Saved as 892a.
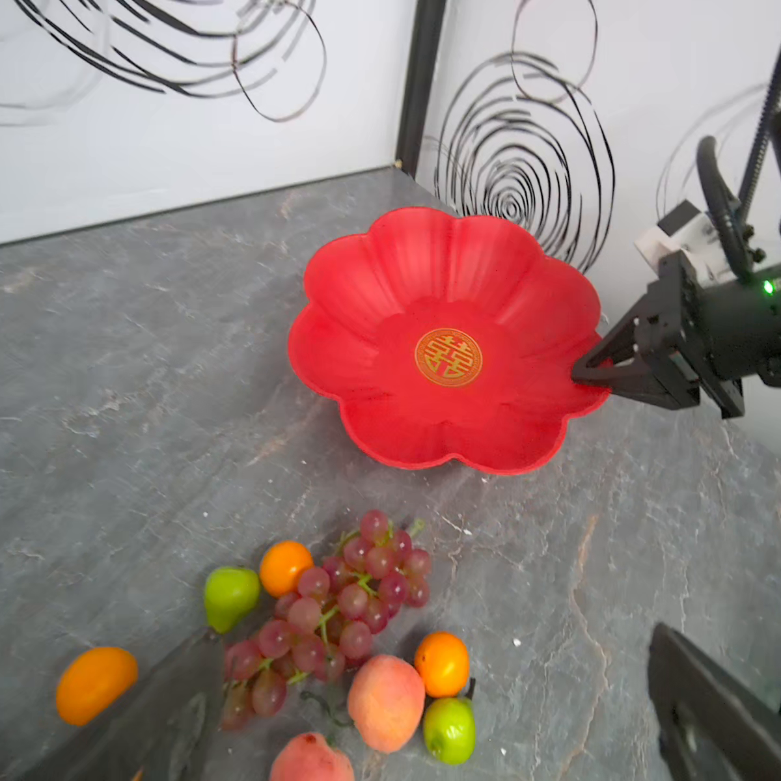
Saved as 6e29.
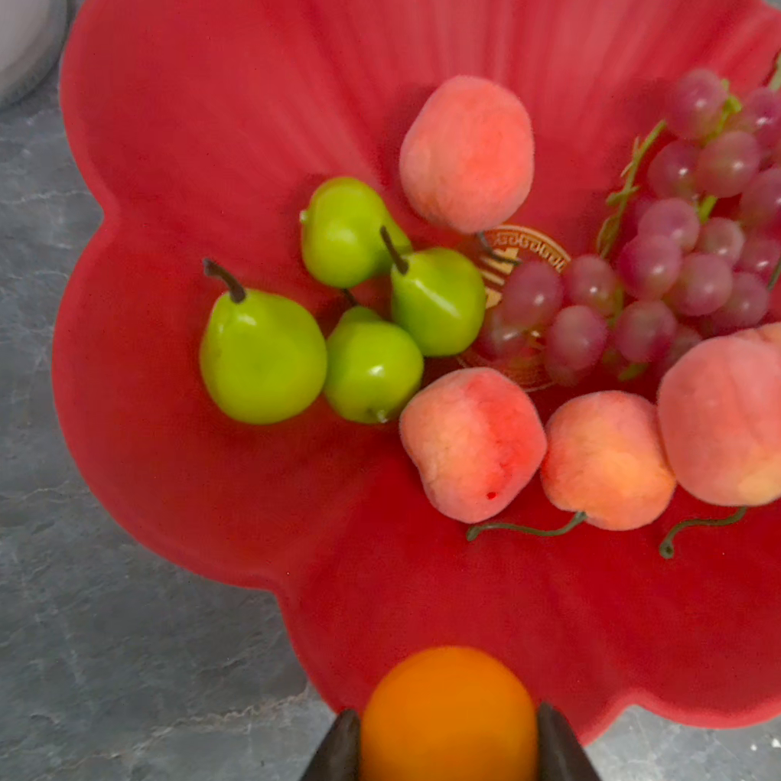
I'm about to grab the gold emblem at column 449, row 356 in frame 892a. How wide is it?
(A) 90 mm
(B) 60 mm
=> (B) 60 mm
